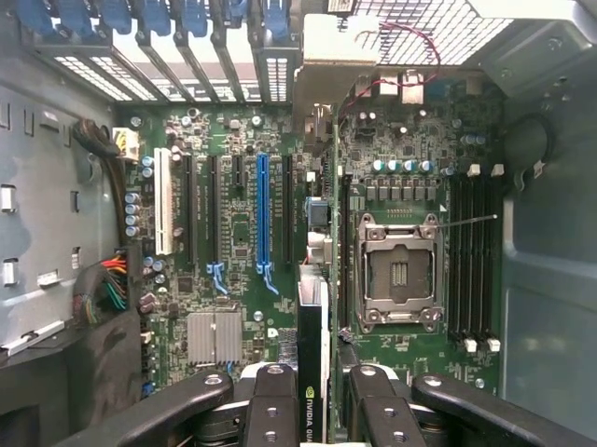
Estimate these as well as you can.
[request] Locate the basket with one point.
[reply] I can't tell, because I don't see any basket.
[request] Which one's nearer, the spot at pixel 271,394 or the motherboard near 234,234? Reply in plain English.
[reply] I'd say the spot at pixel 271,394.
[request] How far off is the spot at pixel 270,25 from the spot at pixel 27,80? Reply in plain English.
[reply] Estimated: 5.4 inches.
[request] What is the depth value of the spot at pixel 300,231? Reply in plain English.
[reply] Maybe 12.2 inches.
